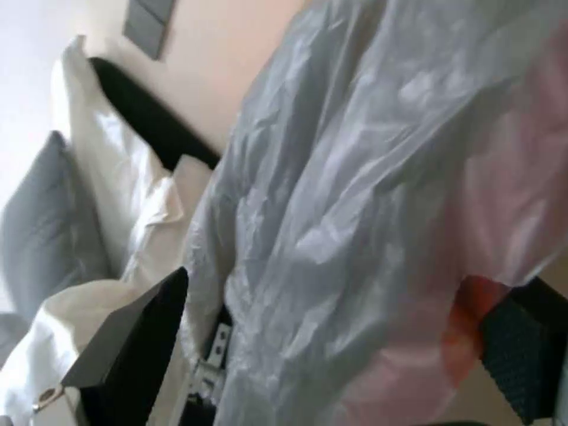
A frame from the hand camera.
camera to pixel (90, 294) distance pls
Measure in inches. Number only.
16.6
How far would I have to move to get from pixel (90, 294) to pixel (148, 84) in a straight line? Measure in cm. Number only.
51.5
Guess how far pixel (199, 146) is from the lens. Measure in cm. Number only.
84.7
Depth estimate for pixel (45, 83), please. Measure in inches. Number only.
32.6
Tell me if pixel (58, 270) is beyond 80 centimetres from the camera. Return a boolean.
false
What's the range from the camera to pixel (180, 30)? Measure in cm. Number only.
68.8
